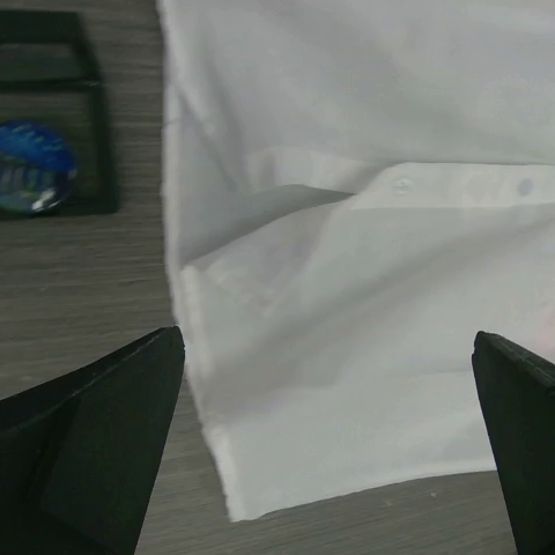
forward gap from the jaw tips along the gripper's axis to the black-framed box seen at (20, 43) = 102 millimetres
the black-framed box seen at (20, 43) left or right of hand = Left
